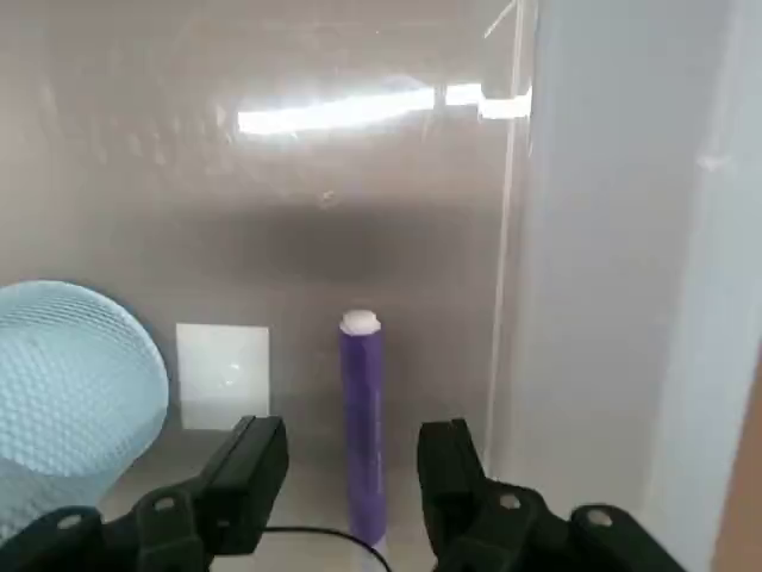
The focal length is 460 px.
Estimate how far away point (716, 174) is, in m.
0.172
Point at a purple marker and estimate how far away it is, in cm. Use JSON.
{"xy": [360, 416], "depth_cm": 18.3}
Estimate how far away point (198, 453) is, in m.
0.190
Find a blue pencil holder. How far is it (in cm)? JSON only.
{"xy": [70, 393], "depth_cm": 12.9}
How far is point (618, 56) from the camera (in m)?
0.160
